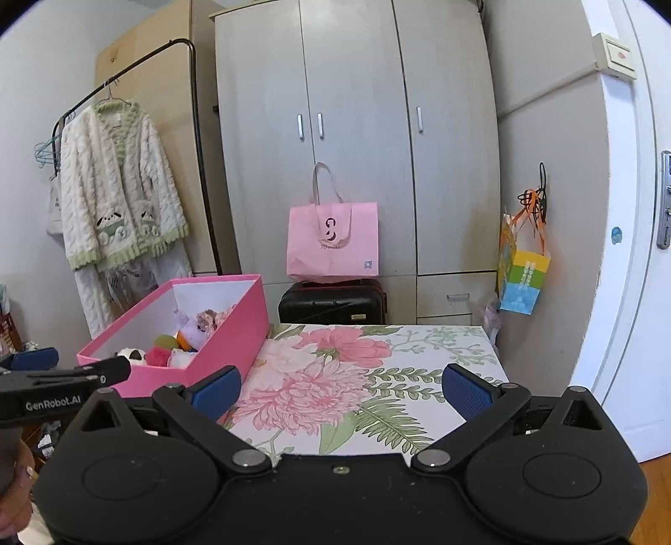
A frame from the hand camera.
**Question:** Depth to pixel 358,331, please.
**Answer:** ~21.9 inches

**Question:** Depth to pixel 487,191, please.
**Answer:** ~41.5 inches

**Question:** Which has more distance from the camera: pixel 454,441 or pixel 86,210?
**Answer:** Pixel 86,210

**Question:** What's the depth of pixel 99,324 in this frame?
**Answer:** ~36.0 inches

